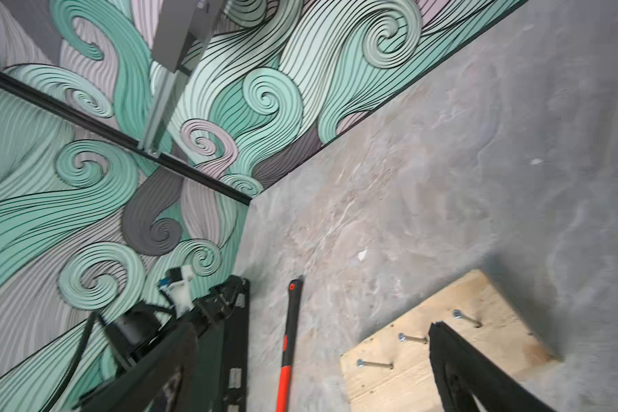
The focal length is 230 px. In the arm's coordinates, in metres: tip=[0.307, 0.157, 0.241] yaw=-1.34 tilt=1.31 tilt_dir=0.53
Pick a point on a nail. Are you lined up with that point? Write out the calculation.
Nail: at (457, 313)
Going straight down, the gripper lands at: (500, 383)
Gap right in the image ≈ -0.001 m
Gap up in the image ≈ 0.048 m
Image right, in the arm's axes = (cos(yaw), sin(yaw)) = (cos(-1.34), sin(-1.34)) = (0.229, -0.973)
Image up, in the arm's axes = (-sin(yaw), cos(yaw)) = (0.973, 0.229)
Move = gap right · image right + gap up · image up = -0.001 · (0.229, -0.973) + 0.048 · (0.973, 0.229) = (0.046, 0.012) m
Goal = tip + move = (0.307, 0.157) + (0.046, 0.012) = (0.353, 0.169) m
Length of the move = √(0.046² + 0.012²) = 0.048 m
Lined up (within 0.02 m)? 0.048 ≥ 0.02, so no
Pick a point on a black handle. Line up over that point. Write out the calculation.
Black handle: at (294, 288)
Going straight down, the gripper lands at: (500, 383)
Gap right in the image ≈ -0.288 m
Gap up in the image ≈ 0.165 m
Image right, in the arm's axes = (cos(yaw), sin(yaw)) = (cos(-1.34), sin(-1.34)) = (0.229, -0.973)
Image up, in the arm's axes = (-sin(yaw), cos(yaw)) = (0.973, 0.229)
Move = gap right · image right + gap up · image up = -0.288 · (0.229, -0.973) + 0.165 · (0.973, 0.229) = (0.095, 0.318) m
Goal = tip + move = (0.307, 0.157) + (0.095, 0.318) = (0.402, 0.475) m
Length of the move = √(0.095² + 0.318²) = 0.332 m
Lined up already (within 0.02 m)? 0.332 ≥ 0.02, so no
